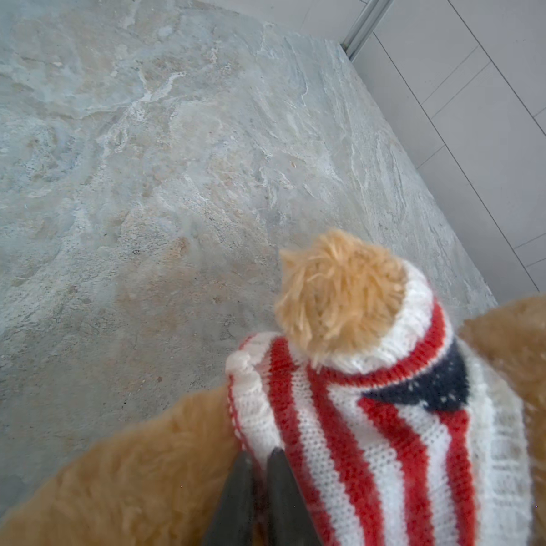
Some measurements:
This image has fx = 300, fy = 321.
**Question:** How far do I shift left or right to line up with the teddy bear near x=521, y=429?
**Answer:** With respect to the gripper tips, the lateral displacement of the teddy bear near x=521, y=429 is 3.2 inches to the right.

**Question:** How far is the teddy bear near x=521, y=429 from me, looking through this camera?
**Answer:** The distance between the camera and the teddy bear near x=521, y=429 comes out to 3.7 inches.

